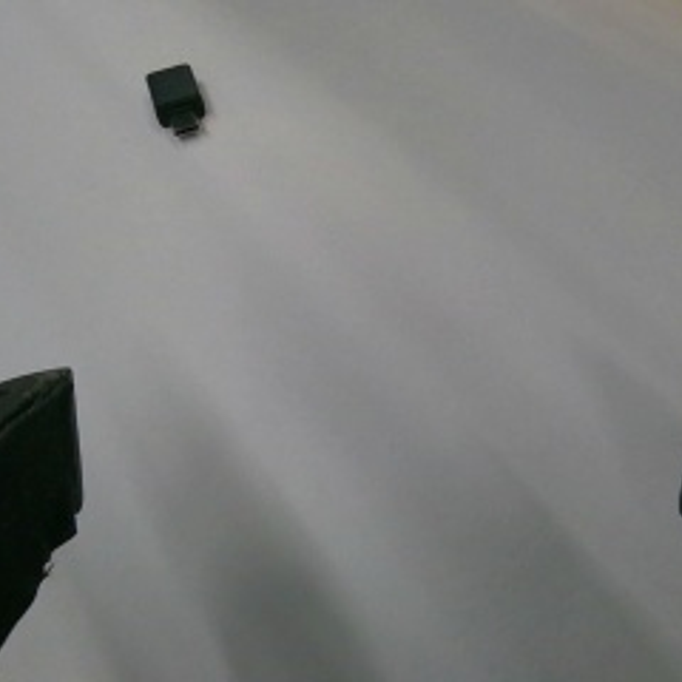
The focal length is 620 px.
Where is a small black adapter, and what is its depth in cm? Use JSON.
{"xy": [177, 100], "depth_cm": 18.0}
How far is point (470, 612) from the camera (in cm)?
11.4
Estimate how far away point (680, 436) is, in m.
0.129
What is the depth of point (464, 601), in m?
0.115
